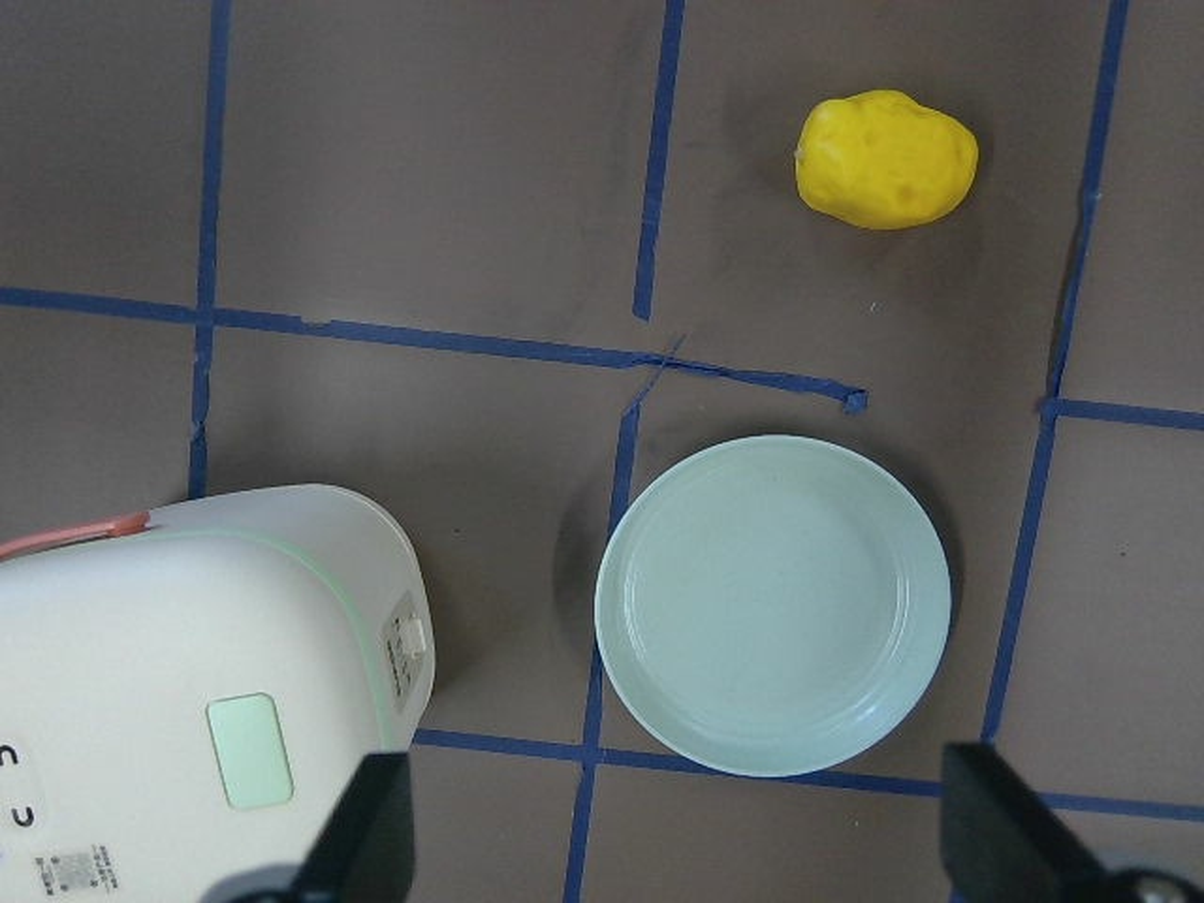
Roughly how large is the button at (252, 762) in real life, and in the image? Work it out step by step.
Physical size ≈ 4.4 cm
Opposite edges: (238, 698), (263, 806)
Size in the image = √((263 - 238)² + (806 - 698)²) = 111 px
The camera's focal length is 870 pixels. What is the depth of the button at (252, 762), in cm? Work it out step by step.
Distance from the camera = focal length · physical size / size in the image = 870 · 4.4 / 111 = 34.5 cm
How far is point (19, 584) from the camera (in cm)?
33.2
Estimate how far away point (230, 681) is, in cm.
32.8
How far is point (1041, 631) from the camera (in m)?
0.514
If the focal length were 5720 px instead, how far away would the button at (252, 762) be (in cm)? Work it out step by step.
Distance from the camera = focal length · physical size / size in the image = 5720 · 4.4 / 111 = 226.7 cm
